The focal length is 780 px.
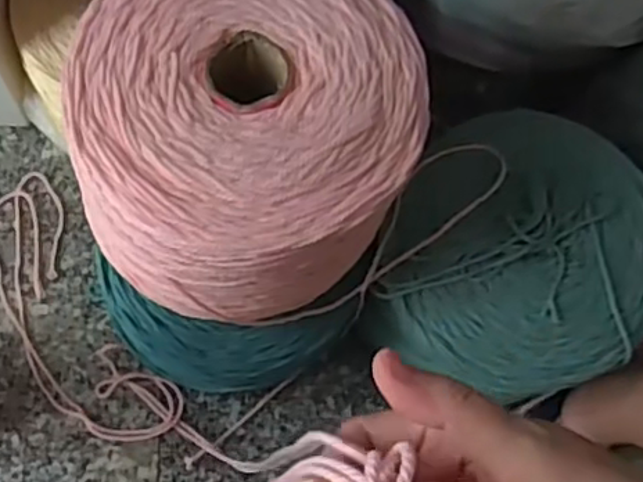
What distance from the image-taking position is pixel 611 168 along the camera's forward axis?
2.135 feet

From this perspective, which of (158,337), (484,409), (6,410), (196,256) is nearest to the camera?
(484,409)

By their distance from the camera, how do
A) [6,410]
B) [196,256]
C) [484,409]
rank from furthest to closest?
[6,410] > [196,256] > [484,409]

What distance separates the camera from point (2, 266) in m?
0.732

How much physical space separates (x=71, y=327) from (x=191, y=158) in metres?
0.354

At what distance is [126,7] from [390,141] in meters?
0.182

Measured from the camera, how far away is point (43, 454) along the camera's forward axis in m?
0.693

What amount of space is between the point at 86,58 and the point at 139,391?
0.365 m

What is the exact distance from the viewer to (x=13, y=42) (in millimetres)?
664

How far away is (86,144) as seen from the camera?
448 millimetres

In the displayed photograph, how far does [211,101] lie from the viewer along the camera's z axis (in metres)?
0.464

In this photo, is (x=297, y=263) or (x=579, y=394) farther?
(x=579, y=394)

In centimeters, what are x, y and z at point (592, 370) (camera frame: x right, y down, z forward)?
(20.0, 9.9, 62.7)

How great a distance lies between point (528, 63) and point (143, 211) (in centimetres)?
50.7

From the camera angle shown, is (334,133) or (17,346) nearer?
(334,133)

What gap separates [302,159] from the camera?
453mm

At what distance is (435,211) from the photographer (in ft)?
2.040

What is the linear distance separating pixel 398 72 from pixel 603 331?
26.7cm

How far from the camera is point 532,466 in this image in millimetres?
254

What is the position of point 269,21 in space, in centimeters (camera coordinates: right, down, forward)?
(-3.3, -13.5, 48.9)

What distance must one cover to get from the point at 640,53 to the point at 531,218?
0.695 ft

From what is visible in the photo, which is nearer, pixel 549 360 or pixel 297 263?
pixel 297 263

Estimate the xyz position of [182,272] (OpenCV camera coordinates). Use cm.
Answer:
(-8.8, 2.0, 48.7)
